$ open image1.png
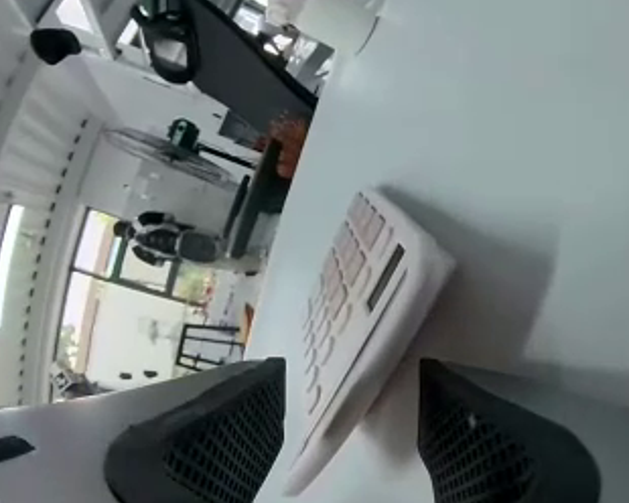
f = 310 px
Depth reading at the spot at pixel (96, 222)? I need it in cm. 372.3 centimeters
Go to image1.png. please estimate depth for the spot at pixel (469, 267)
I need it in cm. 11.8 centimeters
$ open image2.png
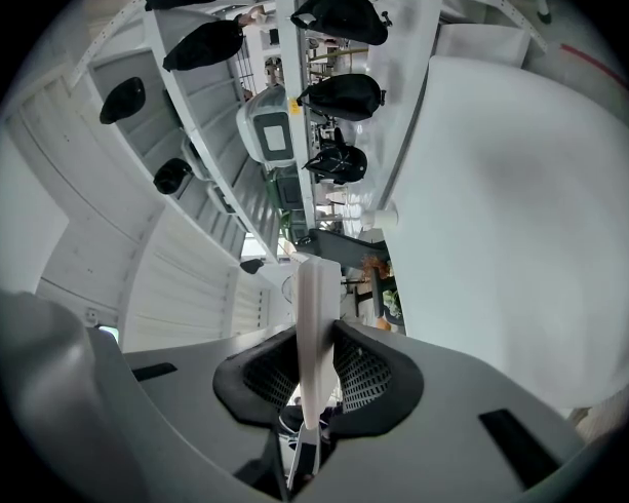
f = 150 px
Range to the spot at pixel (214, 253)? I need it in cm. 259.0 centimeters
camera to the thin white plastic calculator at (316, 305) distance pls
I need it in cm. 8.8 centimeters
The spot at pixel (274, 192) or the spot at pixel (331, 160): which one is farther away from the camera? the spot at pixel (274, 192)
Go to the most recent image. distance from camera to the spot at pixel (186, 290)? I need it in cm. 186.2 centimeters
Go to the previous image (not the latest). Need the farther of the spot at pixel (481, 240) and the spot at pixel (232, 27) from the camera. the spot at pixel (232, 27)
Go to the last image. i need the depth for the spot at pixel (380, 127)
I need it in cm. 56.8 centimeters
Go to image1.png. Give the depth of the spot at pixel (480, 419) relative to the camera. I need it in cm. 6.4 centimeters
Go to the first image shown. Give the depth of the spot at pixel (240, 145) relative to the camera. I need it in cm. 401.4 centimeters
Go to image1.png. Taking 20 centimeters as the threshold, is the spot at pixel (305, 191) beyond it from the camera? yes
